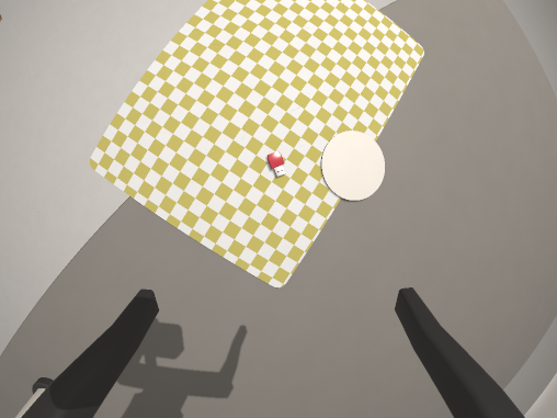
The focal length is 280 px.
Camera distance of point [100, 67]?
1.07 m.
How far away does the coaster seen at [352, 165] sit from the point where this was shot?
0.38 m.
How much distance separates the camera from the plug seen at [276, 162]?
0.36 m.
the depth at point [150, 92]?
0.33 m.
